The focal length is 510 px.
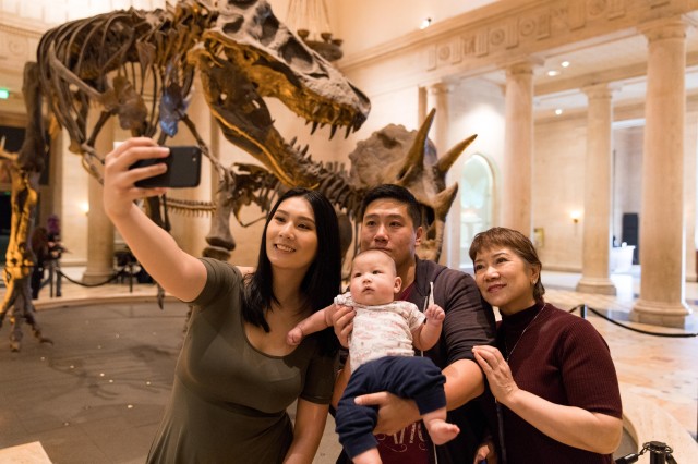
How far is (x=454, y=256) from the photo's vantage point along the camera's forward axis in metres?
12.1

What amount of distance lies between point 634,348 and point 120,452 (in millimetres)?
6068

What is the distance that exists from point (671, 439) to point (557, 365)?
7.62 ft

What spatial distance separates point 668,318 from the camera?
8008 mm

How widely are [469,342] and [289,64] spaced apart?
302 cm

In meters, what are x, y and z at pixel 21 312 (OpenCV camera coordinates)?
(-3.31, 0.81, 5.15)

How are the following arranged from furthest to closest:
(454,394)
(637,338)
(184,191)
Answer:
(184,191)
(637,338)
(454,394)

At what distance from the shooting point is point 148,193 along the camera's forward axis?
1076 millimetres

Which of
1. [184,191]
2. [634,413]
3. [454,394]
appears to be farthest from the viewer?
[184,191]

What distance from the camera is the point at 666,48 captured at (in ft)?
26.5

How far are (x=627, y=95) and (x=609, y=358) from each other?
15445mm

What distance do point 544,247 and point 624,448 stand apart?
16156 millimetres

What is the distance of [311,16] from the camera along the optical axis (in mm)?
13477

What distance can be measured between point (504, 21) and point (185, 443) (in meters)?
10.5

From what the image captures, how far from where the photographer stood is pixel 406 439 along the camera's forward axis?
1.50 meters

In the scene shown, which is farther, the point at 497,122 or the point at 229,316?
the point at 497,122

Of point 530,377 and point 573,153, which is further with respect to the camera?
point 573,153

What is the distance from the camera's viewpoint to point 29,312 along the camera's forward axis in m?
5.25

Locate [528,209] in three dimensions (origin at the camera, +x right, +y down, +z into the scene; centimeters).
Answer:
(362, -45, 1030)

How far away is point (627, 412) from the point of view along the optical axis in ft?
11.6

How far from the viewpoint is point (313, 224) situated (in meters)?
1.50

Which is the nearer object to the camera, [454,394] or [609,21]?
[454,394]

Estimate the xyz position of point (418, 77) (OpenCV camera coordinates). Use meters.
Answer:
(1.62, -3.61, 11.95)
